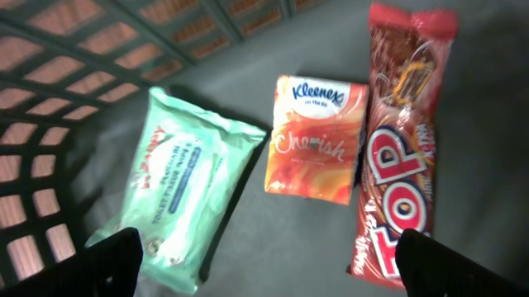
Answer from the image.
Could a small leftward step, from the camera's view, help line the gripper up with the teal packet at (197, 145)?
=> yes
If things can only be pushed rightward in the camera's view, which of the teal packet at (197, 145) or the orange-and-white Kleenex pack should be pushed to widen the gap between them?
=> the orange-and-white Kleenex pack
